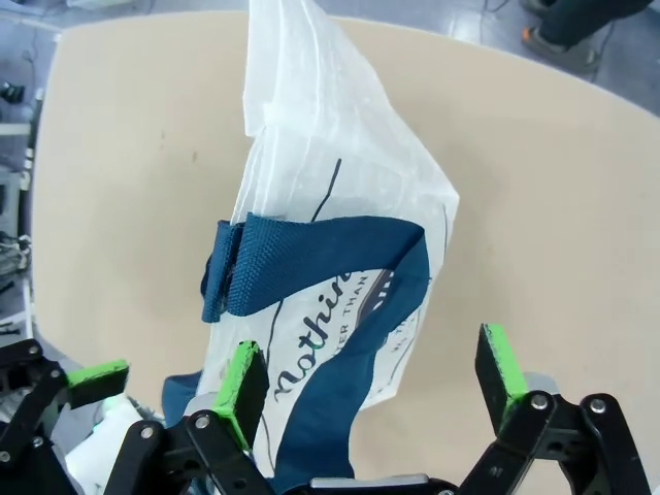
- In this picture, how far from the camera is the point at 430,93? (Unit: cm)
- About 35.3cm from the camera.
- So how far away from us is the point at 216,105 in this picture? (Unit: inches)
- About 16.9in from the camera.
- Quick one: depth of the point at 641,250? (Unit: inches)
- 12.1in, roughly.
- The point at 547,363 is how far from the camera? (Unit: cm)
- Somewhere near 35.5cm.
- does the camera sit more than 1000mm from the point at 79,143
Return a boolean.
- false
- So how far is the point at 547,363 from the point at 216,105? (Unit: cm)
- Approximately 49.3cm.
